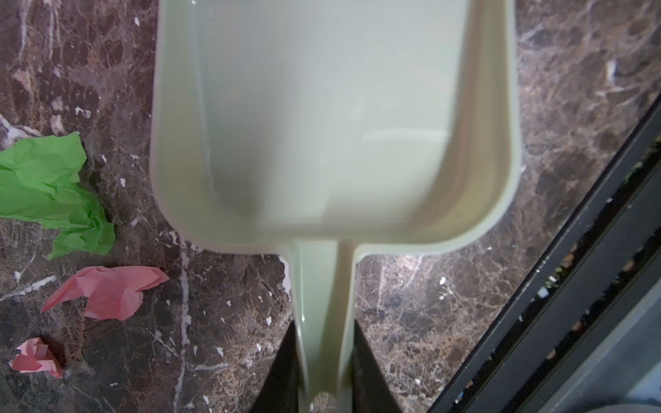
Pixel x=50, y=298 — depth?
6.6 inches
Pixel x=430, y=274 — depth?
6.0 inches
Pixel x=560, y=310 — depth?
5.7 inches
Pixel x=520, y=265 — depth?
5.7 inches
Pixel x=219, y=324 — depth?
7.4 inches
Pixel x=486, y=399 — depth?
6.5 inches
